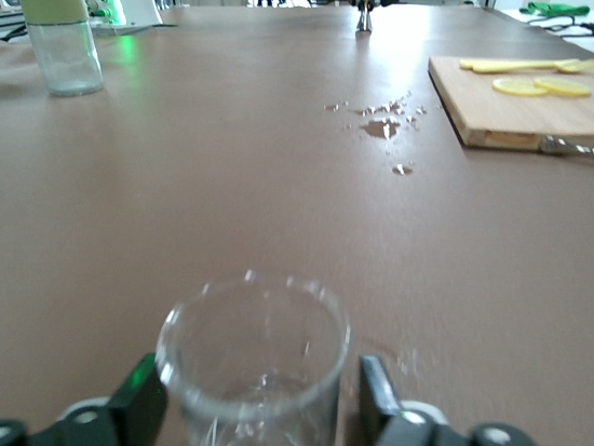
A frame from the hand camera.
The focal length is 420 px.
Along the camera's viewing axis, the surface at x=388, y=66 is 66 cm out.
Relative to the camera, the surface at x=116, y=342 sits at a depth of 18 cm.
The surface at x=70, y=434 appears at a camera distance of 10 cm.
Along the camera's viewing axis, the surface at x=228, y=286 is 21 cm out.
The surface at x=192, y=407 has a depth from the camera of 13 cm.
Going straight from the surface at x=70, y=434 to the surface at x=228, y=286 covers 11 cm.
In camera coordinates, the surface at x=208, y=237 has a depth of 25 cm.
